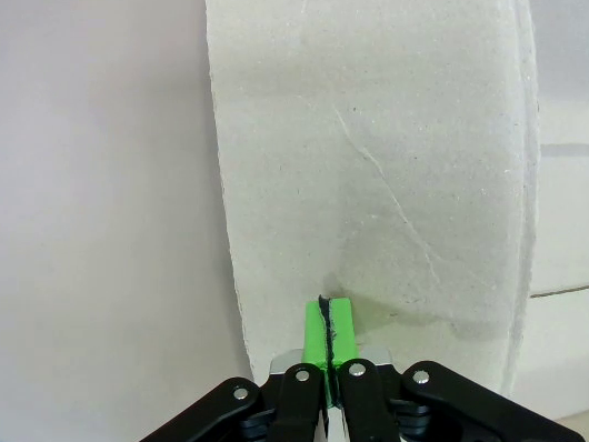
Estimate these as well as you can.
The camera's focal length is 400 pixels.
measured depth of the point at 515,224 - 5.6 inches.
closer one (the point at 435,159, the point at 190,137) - The point at 435,159.
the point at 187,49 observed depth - 7.8 inches.
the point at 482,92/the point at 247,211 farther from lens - The point at 247,211.
